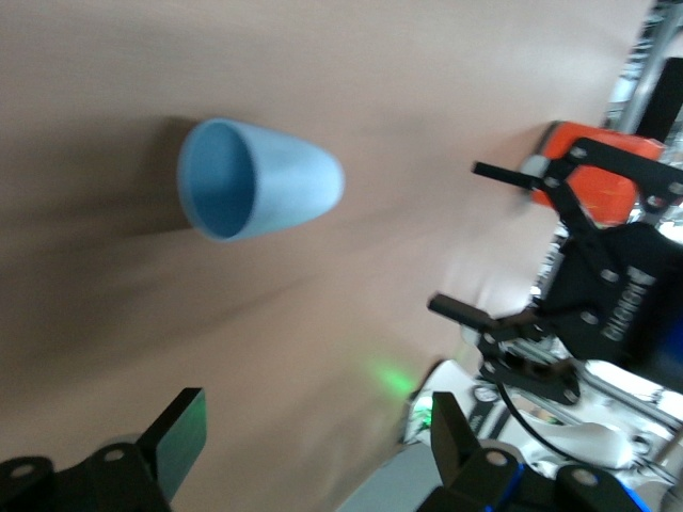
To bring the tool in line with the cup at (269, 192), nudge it left.
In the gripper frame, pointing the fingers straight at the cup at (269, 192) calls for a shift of 3 centimetres left and 9 centimetres up.
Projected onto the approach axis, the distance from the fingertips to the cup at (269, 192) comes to 8 centimetres.
